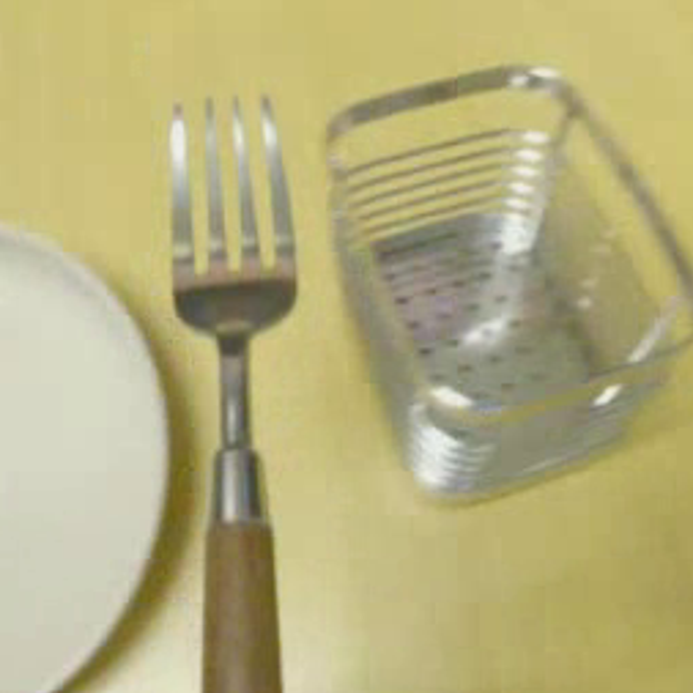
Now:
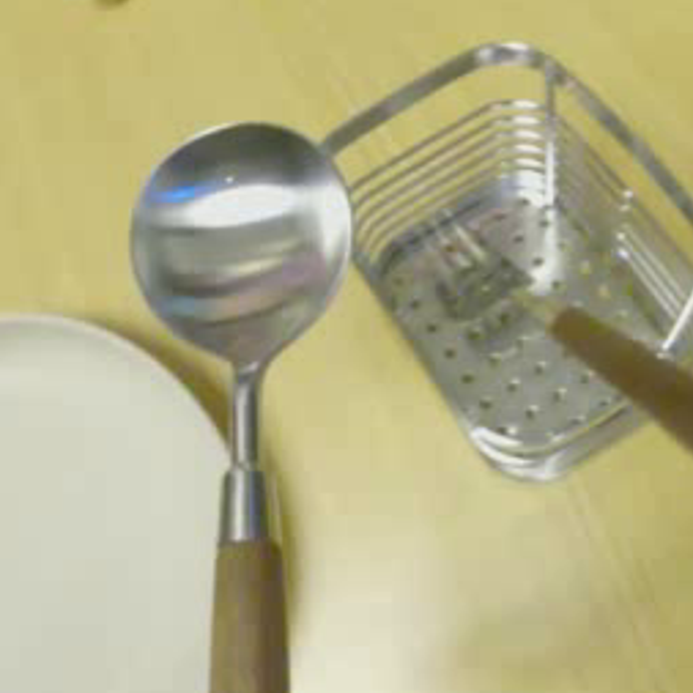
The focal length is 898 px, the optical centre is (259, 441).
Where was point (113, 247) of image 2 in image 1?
[98, 190]
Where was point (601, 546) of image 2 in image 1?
[488, 567]
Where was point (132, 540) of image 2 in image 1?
[25, 467]
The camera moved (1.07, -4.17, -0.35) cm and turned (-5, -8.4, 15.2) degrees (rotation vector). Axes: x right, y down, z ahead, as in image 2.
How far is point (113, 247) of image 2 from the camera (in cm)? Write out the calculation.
Same point in image 1: (98, 190)
Lens distortion: too large to triangulate
Estimated depth ≈ 35.1 cm
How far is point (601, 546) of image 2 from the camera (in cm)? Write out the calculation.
Same point in image 1: (488, 567)
Lens distortion: too large to triangulate
Estimated depth ≈ 26.8 cm
